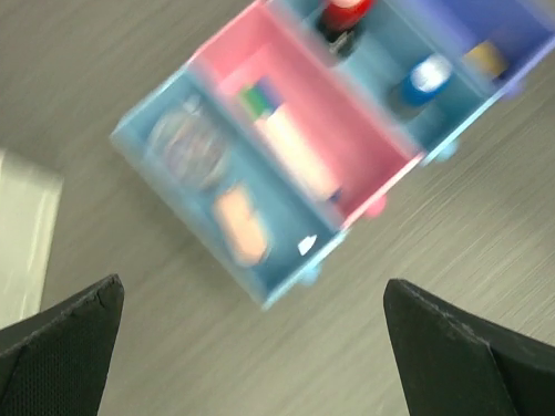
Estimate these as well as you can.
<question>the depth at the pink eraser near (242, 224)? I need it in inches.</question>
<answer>13.1</answer>
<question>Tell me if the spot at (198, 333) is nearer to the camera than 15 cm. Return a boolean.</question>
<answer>false</answer>
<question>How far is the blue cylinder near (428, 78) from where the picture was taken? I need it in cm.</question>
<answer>32.5</answer>
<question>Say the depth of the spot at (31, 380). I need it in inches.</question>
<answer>3.3</answer>
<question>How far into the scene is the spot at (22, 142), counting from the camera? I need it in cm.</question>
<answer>37.6</answer>
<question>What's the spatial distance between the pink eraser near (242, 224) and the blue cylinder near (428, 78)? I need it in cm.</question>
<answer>17.5</answer>
